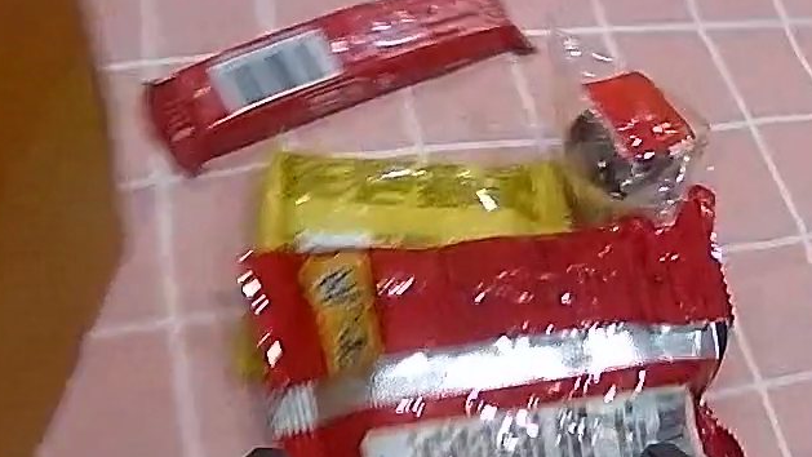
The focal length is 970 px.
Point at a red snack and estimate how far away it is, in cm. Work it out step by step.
Pixel: (340, 60)
Edge pixels: (317, 18), (349, 106)
Size in pixels = √((349 - 317)² + (106 - 18)²) = 94 px
Real size ≈ 2.9 cm
Depth = focal length × real size / size in pixels = 970 × 2.9 / 94 = 29.9 cm
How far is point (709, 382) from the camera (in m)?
0.239
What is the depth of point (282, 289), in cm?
22.6
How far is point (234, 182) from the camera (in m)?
0.266
